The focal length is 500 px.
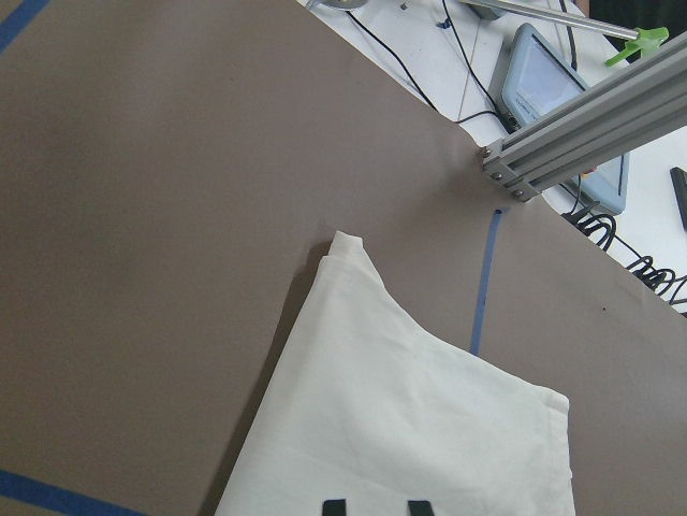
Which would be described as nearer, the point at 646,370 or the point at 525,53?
the point at 646,370

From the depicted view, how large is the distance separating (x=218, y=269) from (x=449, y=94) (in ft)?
1.661

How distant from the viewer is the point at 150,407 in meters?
0.275

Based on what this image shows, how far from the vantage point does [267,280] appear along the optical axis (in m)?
0.339

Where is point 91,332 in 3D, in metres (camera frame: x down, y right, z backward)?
(0.039, -0.136, -0.270)

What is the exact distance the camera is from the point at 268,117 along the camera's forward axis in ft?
1.243

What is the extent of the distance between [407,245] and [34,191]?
26.9cm

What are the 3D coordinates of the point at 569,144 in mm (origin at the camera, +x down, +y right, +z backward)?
(-104, 202, -447)

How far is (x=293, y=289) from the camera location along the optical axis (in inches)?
13.68

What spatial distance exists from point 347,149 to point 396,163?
2.06 inches

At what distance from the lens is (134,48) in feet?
1.094

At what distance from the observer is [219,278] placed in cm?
31.9

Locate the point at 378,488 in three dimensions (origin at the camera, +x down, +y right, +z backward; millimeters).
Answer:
(153, 23, -336)

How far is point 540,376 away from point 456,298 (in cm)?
11.9

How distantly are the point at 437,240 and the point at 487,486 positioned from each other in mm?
204

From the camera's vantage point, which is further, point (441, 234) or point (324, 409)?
point (441, 234)

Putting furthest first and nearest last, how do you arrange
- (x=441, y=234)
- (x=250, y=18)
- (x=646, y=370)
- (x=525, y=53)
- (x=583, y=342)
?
1. (x=525, y=53)
2. (x=646, y=370)
3. (x=583, y=342)
4. (x=441, y=234)
5. (x=250, y=18)

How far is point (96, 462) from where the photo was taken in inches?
9.95

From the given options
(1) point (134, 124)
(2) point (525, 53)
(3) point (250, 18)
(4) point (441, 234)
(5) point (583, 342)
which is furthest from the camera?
(2) point (525, 53)

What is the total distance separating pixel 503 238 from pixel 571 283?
0.358ft

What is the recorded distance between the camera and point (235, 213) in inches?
13.36

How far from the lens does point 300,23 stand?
1.402 ft

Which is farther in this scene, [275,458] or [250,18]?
[250,18]
